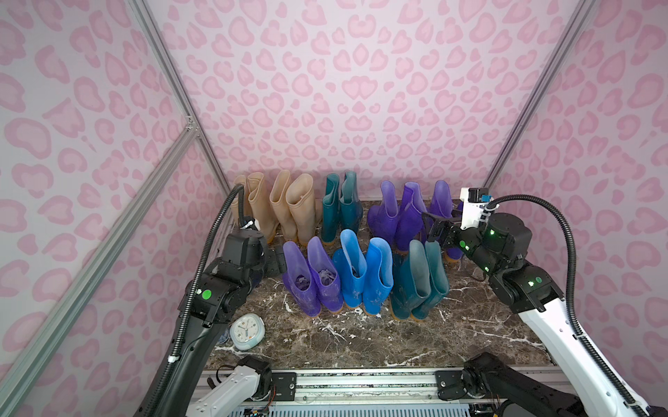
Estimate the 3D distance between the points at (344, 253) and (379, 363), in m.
0.362
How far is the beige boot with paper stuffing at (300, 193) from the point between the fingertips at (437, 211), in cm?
49.1
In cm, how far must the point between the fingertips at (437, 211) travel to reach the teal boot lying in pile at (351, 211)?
29.8
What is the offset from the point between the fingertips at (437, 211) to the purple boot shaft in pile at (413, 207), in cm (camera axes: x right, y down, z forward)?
-1.4, -1.9, 17.9
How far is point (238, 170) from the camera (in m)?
1.142
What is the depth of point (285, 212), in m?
0.924
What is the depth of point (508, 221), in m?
0.470
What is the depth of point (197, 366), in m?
0.455
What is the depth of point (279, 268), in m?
0.617
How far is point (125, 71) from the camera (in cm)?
67.9
